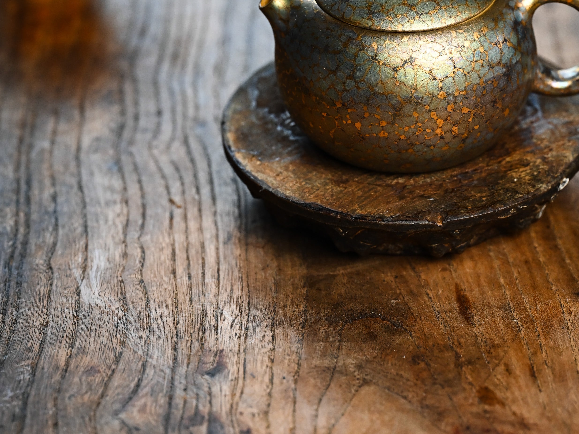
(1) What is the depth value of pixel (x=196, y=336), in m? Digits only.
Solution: 0.595
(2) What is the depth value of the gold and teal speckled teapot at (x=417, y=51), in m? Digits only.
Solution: 0.592
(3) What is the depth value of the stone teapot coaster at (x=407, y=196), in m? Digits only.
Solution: 0.605
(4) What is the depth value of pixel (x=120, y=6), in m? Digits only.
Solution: 0.814
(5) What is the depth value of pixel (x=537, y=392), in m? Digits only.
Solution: 0.567
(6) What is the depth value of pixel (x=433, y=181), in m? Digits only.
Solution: 0.613
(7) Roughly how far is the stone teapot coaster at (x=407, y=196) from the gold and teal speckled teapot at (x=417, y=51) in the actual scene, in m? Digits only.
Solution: 0.056
